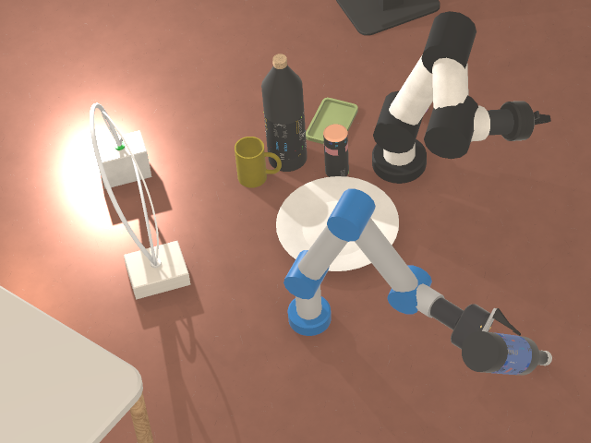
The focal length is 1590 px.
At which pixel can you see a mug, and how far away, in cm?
[253,161], 348.1 cm

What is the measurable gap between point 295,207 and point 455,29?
1.824 ft

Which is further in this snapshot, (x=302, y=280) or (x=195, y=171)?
(x=195, y=171)

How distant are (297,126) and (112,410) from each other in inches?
40.46

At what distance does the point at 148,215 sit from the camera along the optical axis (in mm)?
3510

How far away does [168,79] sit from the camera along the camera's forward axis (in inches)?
148.59

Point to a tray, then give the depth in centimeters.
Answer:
(329,116), 366.8 centimeters

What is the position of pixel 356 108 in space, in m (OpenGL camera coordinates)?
(0.141, 0.261, -3.669)

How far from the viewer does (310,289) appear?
3154 millimetres

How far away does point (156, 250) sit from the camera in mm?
3391

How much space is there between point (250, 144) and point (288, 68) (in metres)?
0.230

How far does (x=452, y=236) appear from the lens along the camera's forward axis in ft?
11.250

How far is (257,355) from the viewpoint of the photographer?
3256 mm

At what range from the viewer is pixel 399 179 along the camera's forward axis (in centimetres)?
351.7

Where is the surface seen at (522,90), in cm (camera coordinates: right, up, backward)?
(52.6, 30.3, -369.4)

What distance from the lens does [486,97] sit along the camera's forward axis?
3.686m

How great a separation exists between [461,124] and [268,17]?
2.917 feet

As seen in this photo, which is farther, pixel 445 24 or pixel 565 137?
pixel 565 137
